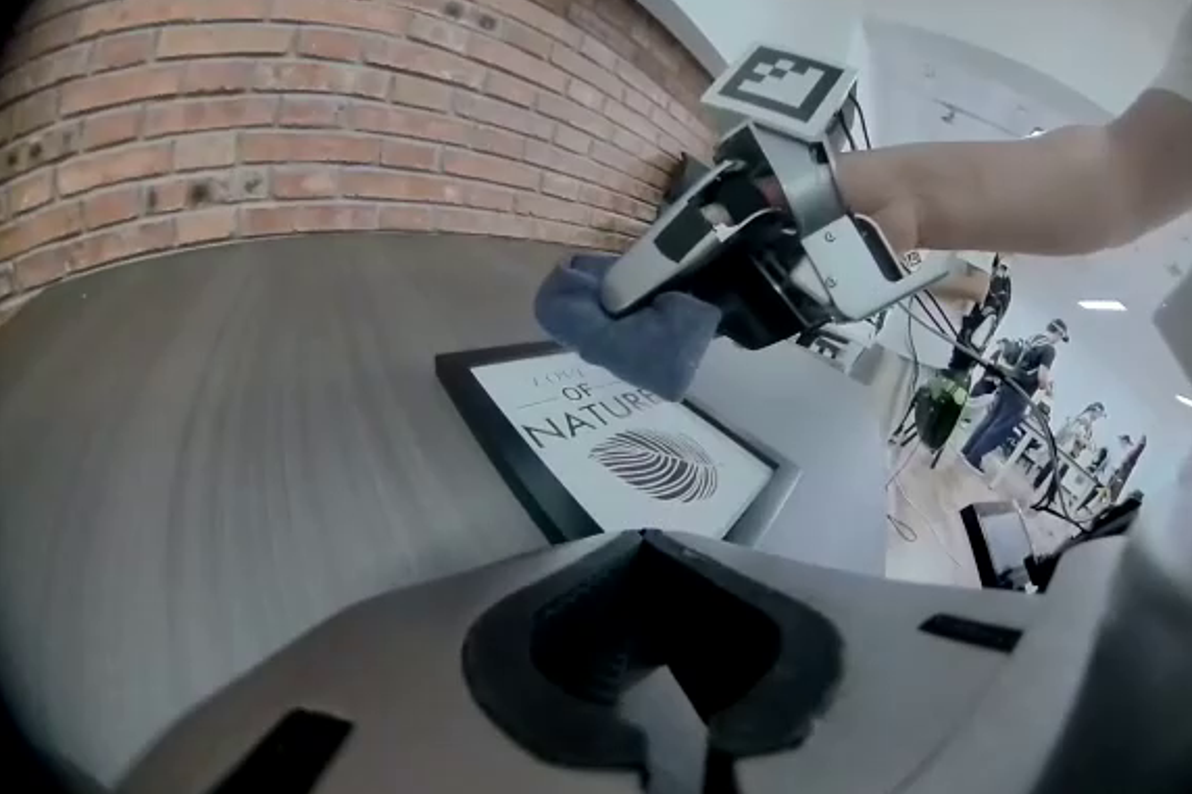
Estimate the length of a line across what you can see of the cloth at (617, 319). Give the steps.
True size ≈ 10.4 cm
Endpoints: (542, 284), (701, 359)
Size in the image = √((701 - 542)² + (359 - 284)²) = 176 px
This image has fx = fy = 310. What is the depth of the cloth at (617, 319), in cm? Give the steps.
Depth = focal length × true size / size in the image = 310 × 10.4 / 176 = 18.3 cm
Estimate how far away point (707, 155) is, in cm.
103.8
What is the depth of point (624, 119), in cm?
71.2
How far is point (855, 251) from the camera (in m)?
0.128
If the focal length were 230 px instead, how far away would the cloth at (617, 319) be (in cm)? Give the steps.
Depth = focal length × true size / size in the image = 230 × 10.4 / 176 = 13.6 cm
